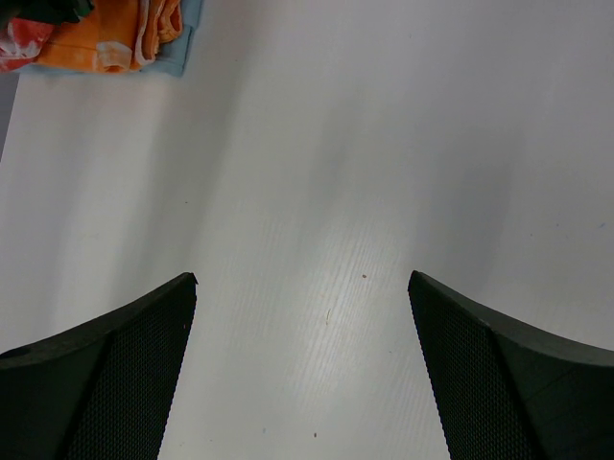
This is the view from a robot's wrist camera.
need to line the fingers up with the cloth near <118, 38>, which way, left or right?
Should be left.
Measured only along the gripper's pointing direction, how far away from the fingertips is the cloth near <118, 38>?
26.7cm or so.
